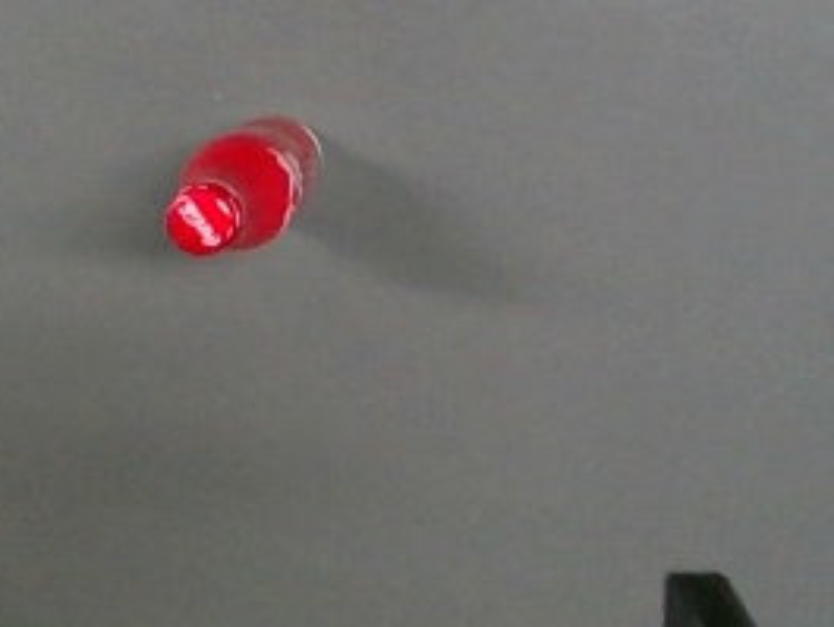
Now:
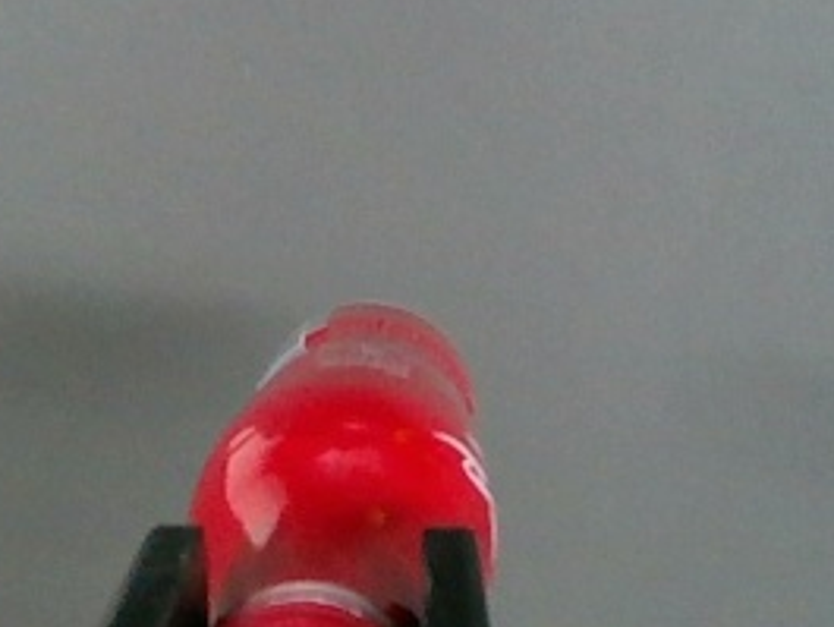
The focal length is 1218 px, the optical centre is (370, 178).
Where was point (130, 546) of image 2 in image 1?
[103, 520]
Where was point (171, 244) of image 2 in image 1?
[147, 248]
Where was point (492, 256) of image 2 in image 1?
[430, 266]
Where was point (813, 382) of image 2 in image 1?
[713, 385]
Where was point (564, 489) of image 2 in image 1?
[492, 477]
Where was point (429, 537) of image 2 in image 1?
on the gripper
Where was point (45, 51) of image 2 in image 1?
[42, 76]
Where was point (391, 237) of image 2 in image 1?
[341, 247]
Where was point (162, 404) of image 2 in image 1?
[135, 392]
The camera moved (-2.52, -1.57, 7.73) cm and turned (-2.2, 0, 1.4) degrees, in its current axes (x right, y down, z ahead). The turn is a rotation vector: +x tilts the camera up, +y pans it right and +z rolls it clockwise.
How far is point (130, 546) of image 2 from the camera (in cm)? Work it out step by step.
Same point in image 1: (103, 520)
Lens distortion: small
Without the rotation = (103, 520) rotated by (2.2, 0, -1.4) degrees = (113, 476)
Disparity in y = 476 − 546 = -70 px
Pixels from centre = 476 − 178 = 298 px
Depth = (focal length × move down − pixels from centre × move ahead) ÷ disparity = (1218 × (-1.57) − 298 × 7.73) ÷ (-70) = (-1912.26 − 2303.54) ÷ (-70) = -4215.8 ÷ (-70) = 60.2 cm
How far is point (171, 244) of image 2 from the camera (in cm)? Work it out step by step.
Same point in image 1: (147, 248)
Lens distortion: small
Without the rotation = (147, 248) rotated by (2.2, 0, -1.4) degrees = (149, 207)
Disparity in y = 207 − 244 = -37 px
Pixels from centre = 207 − 178 = 29 px
Depth = (focal length × move down − pixels from centre × move ahead) ÷ disparity = (1218 × (-1.57) − 29 × 7.73) ÷ (-37) = (-1912.26 − 224.17) ÷ (-37) = -2136.43 ÷ (-37) = 57.7 cm
